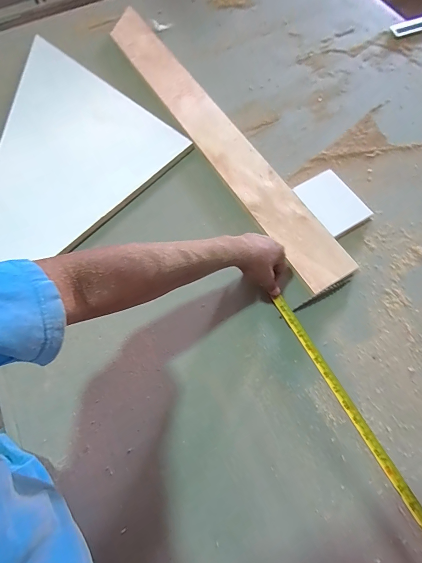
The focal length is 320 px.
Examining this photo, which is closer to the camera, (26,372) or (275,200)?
(26,372)

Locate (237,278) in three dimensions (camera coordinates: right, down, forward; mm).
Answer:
(50, -6, 604)

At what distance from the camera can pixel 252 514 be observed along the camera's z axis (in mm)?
457

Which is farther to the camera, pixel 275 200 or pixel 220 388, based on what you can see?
pixel 275 200

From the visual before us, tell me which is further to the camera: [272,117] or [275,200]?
[272,117]

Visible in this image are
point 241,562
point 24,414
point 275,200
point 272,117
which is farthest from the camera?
point 272,117

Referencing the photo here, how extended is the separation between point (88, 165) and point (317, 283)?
619 millimetres

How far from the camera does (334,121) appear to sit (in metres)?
0.783

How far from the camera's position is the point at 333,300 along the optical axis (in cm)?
58.6

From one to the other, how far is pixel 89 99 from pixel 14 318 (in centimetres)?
71.1

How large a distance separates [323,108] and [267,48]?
0.264m

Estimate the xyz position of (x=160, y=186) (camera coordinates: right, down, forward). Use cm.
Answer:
(-11.1, -20.7, 70.2)

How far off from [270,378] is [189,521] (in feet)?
0.768

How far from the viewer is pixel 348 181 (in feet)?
2.266

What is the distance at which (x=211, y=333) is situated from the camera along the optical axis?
56.8 centimetres

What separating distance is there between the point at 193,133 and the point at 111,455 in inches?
26.49

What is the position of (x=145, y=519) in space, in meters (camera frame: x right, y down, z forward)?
(-0.093, 0.340, 0.460)

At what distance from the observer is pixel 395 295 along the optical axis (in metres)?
0.590

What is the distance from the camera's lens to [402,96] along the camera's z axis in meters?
0.814

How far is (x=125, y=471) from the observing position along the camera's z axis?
485 millimetres

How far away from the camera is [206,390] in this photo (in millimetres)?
528

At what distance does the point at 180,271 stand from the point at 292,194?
14.38 inches

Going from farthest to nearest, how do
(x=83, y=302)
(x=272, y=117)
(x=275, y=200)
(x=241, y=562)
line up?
(x=272, y=117) → (x=275, y=200) → (x=241, y=562) → (x=83, y=302)
